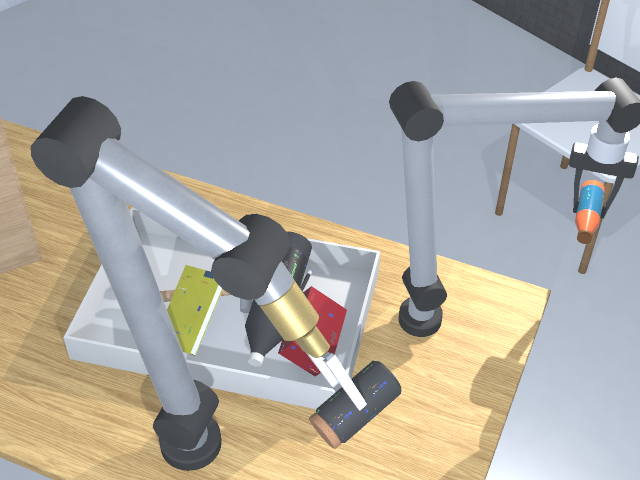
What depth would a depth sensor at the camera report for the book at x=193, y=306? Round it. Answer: Close to 2.1 m.
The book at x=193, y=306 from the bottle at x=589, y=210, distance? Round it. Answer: I get 0.9 m.
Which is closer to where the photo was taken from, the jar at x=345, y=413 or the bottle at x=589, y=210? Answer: I'd say the jar.
